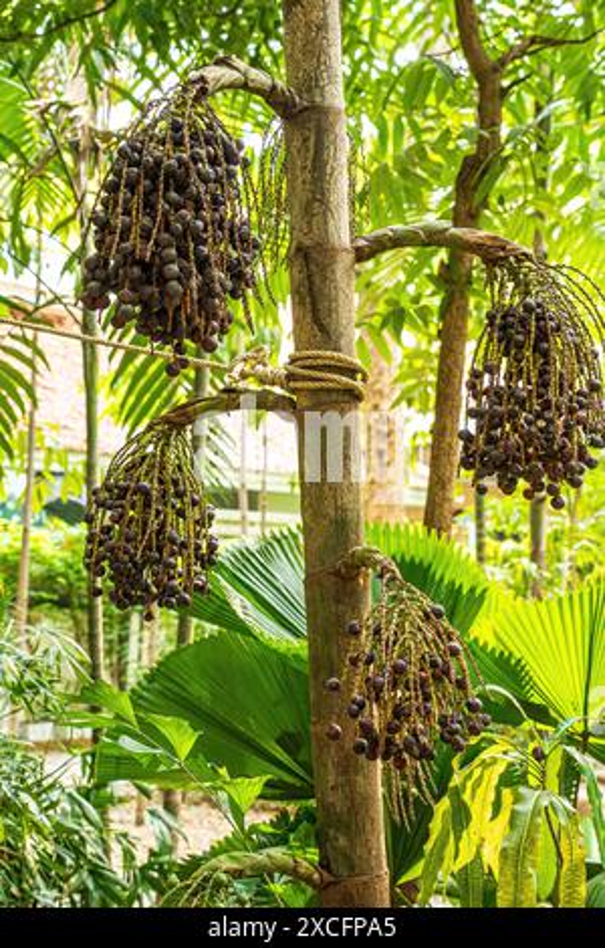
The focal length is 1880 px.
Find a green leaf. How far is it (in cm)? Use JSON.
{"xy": [521, 852], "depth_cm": 476.0}
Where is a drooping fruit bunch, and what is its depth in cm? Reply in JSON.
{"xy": [174, 228], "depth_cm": 449.8}
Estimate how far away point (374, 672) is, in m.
4.645
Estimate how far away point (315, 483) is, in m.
5.108
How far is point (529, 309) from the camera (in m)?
5.020
